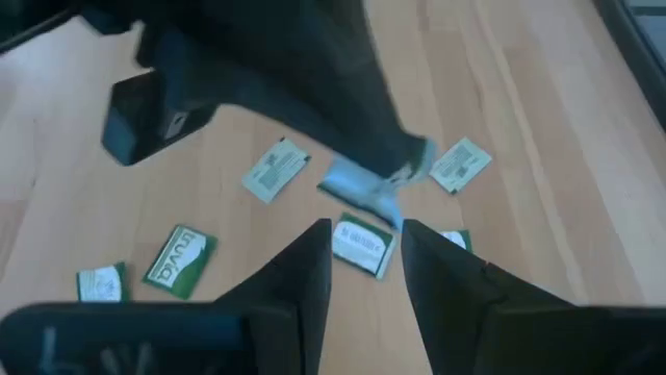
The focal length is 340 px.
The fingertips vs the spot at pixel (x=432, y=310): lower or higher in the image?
Higher.
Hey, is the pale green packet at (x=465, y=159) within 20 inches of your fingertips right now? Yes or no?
Yes.
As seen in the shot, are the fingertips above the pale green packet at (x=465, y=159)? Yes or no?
No.
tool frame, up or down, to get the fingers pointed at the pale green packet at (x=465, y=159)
Down.
